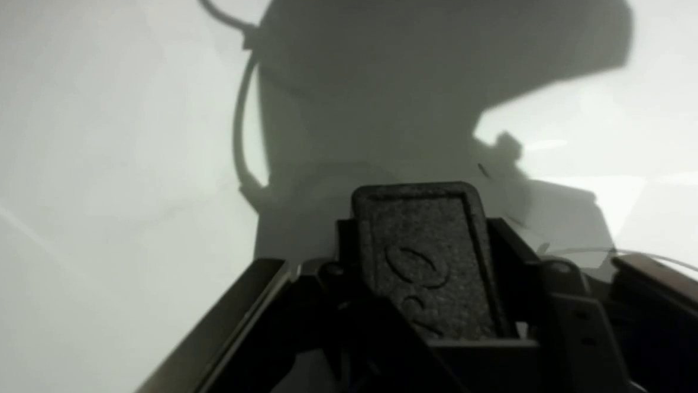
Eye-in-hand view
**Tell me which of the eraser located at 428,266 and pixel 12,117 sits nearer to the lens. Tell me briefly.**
The eraser located at 428,266, I think.

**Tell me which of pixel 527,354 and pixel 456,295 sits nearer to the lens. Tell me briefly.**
Pixel 527,354, I think.

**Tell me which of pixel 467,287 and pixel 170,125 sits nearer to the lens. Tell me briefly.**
Pixel 467,287, I think.

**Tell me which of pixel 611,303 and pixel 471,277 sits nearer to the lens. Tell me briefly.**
Pixel 611,303, I think.

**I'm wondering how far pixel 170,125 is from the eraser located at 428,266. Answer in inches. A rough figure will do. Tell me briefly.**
The distance is about 8 inches.

